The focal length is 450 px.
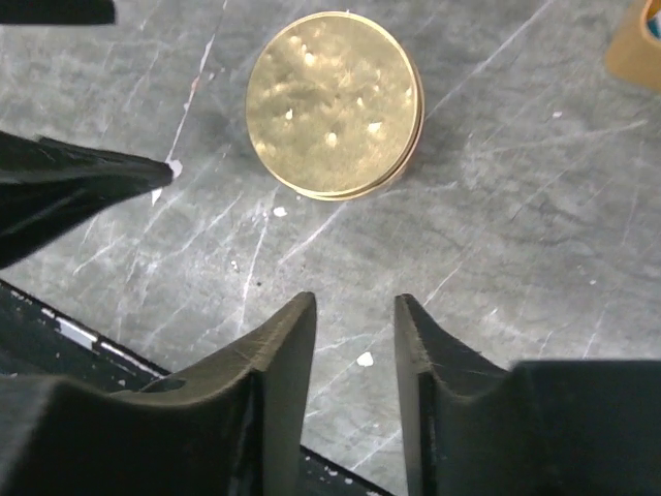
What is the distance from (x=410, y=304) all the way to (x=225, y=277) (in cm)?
19.5

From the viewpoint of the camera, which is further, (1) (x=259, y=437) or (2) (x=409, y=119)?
(2) (x=409, y=119)

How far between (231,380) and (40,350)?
33.1 cm

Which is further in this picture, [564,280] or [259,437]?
[564,280]

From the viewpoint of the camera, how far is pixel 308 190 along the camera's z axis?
0.685 ft

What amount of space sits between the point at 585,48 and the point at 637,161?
0.224 feet

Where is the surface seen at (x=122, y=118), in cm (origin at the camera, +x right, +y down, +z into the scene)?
(-13.8, -8.6, 31.0)

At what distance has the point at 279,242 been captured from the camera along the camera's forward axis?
0.944ft

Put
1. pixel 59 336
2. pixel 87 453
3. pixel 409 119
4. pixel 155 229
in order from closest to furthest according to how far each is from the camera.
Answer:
1. pixel 87 453
2. pixel 409 119
3. pixel 155 229
4. pixel 59 336

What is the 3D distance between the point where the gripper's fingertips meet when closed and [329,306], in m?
0.14

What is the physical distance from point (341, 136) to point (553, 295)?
15.1cm

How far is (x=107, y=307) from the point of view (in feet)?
1.07

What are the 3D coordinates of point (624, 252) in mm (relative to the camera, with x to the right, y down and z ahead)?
(163, 3, 233)

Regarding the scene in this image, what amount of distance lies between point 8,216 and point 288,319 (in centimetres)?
11.9

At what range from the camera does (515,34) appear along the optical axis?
239mm

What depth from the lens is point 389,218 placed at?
267 mm

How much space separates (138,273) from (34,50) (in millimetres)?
169

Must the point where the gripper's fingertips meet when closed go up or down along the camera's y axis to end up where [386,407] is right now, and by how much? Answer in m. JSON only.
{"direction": "down", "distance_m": 0.082}

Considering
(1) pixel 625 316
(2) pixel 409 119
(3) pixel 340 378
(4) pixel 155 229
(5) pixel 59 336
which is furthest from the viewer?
(5) pixel 59 336

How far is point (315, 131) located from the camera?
8.14 inches

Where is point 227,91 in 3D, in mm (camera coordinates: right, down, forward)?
(-64, -98, 288)

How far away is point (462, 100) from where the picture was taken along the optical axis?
0.25 metres

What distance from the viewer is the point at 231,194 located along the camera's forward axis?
0.29m

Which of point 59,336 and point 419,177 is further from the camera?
point 59,336

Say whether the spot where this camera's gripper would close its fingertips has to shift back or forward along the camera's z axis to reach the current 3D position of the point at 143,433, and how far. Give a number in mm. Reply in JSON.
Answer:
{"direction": "back", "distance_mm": 101}

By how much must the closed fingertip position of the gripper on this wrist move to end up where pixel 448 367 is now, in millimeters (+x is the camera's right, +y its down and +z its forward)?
(14, 4, -68)

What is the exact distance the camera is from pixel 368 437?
11.15 inches
